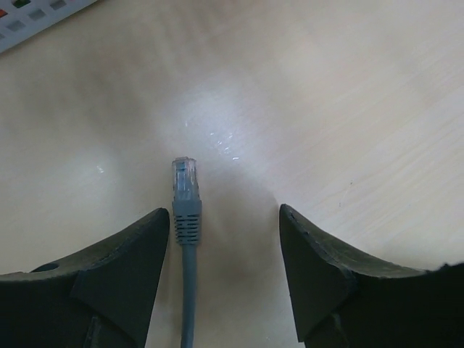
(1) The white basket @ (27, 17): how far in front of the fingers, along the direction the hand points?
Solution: ~2.5 in
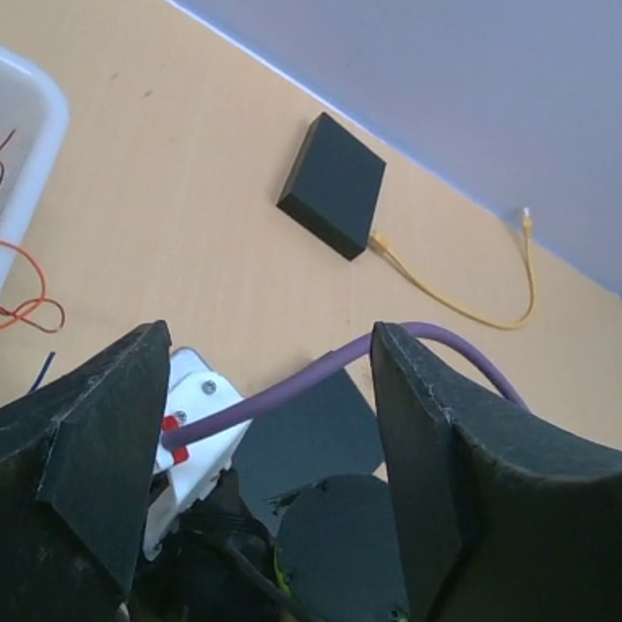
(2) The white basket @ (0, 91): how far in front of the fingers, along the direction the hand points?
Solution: ~9.7 in
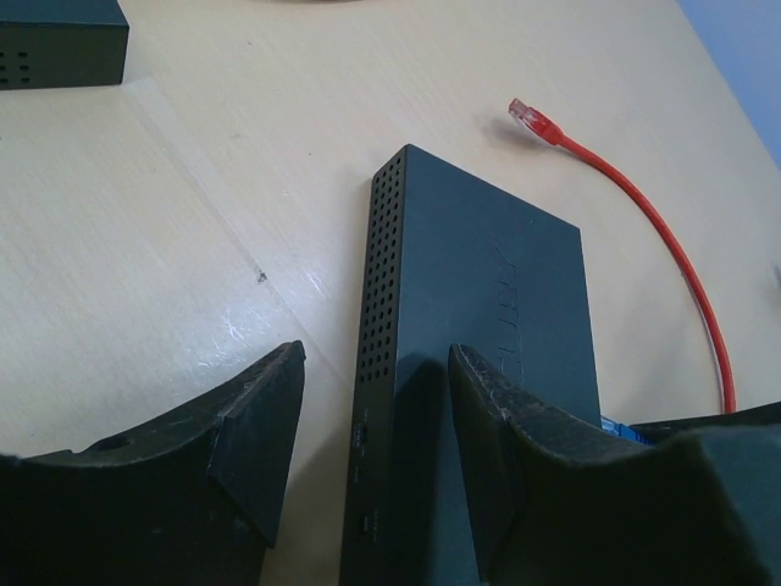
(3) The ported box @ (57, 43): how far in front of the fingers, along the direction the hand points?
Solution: ~2.0 in
